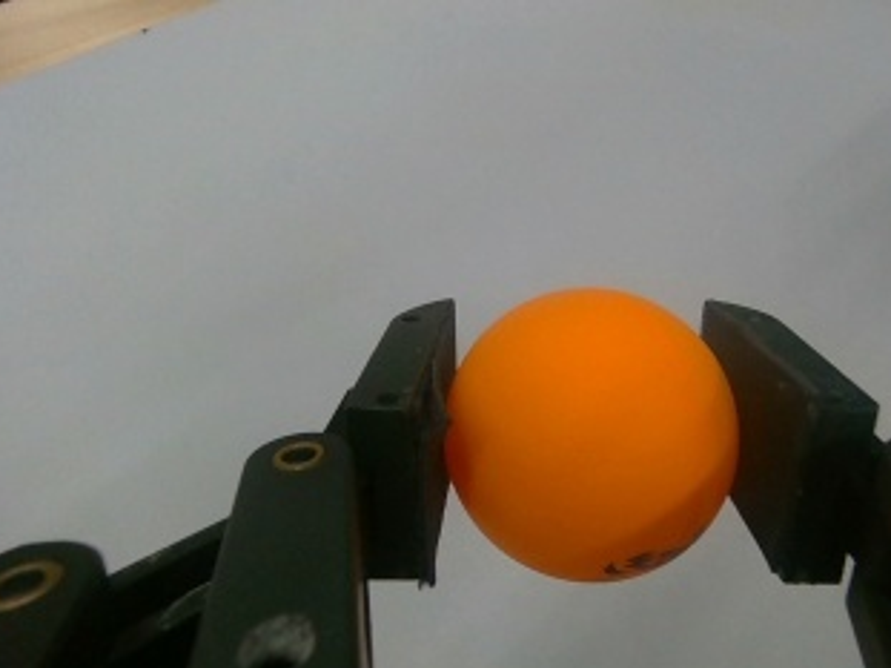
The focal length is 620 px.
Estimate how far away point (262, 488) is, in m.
0.067
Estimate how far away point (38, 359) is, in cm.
22.1
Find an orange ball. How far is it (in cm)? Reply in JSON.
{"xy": [594, 440], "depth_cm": 7.8}
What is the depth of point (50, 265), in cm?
24.2
